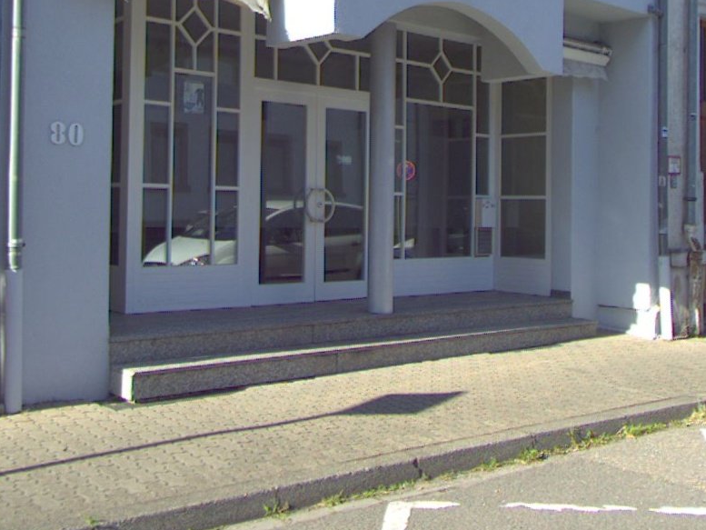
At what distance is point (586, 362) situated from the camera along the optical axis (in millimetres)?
8270

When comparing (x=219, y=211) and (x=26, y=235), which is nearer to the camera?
(x=26, y=235)

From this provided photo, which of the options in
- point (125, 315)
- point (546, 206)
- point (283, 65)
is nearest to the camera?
point (125, 315)

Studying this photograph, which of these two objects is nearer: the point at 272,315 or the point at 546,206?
the point at 272,315

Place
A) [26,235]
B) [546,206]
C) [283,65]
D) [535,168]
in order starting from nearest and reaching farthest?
1. [26,235]
2. [546,206]
3. [535,168]
4. [283,65]

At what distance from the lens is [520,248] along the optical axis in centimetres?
1145

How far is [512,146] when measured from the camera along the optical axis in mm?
11390

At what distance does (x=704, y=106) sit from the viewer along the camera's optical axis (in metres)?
11.0

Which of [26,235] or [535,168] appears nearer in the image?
[26,235]

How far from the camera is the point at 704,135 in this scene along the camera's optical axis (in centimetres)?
1124

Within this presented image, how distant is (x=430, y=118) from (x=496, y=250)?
186cm

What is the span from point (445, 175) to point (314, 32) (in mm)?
5131

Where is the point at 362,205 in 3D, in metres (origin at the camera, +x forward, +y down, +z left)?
(9.50, -0.61, -0.10)

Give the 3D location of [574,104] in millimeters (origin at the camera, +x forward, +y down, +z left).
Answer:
(10296, -1768, -2502)

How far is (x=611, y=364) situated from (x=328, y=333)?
98.6 inches

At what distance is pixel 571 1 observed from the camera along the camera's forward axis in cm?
952

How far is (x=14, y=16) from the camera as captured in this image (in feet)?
18.5

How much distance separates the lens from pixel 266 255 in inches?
536

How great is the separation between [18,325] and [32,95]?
1.49 metres

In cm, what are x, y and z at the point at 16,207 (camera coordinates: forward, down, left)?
(581, -36, 225)

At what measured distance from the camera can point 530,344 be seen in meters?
9.06

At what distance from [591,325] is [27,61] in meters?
6.86

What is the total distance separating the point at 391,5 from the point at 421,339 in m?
2.89
